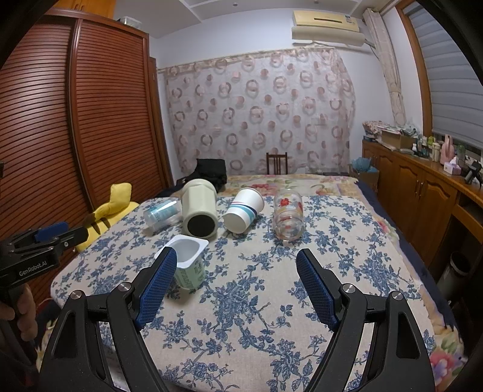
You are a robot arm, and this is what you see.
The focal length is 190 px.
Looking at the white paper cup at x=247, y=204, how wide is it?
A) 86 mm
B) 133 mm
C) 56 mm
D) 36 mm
C
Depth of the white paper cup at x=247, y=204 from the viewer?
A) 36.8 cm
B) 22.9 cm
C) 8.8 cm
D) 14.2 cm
A
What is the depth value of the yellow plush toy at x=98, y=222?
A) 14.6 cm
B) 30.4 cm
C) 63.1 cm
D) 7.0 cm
C
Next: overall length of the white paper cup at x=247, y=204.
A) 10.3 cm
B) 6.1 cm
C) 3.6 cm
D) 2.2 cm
A
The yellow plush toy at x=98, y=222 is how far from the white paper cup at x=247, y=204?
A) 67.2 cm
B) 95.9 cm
A
